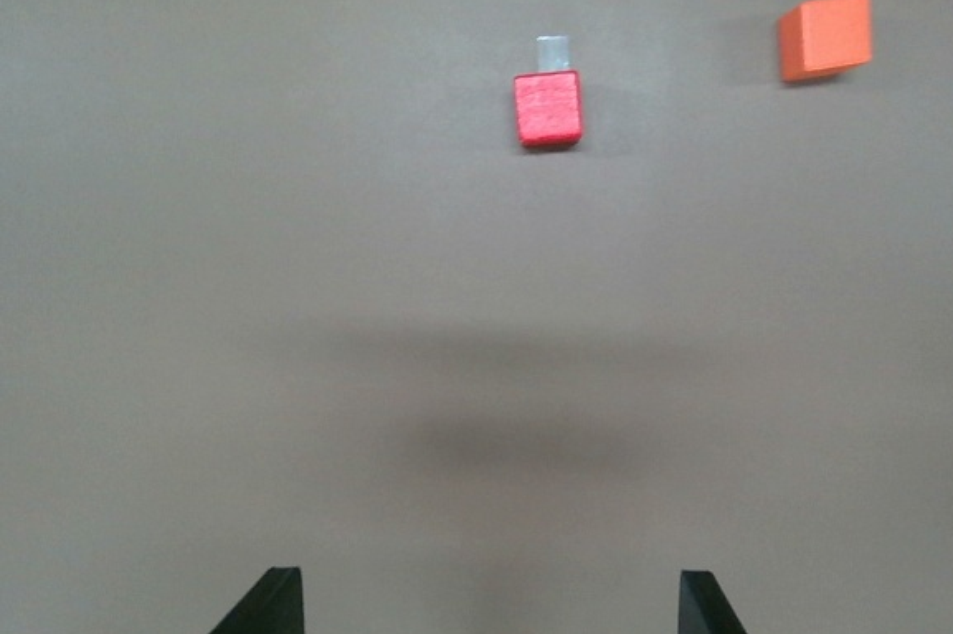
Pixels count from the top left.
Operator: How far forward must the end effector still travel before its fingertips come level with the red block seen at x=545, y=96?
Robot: 355 millimetres
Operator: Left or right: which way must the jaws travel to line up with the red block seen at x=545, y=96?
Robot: right
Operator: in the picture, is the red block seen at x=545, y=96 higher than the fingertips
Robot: yes
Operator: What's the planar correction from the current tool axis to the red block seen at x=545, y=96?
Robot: 19 millimetres to the right, then 225 millimetres up
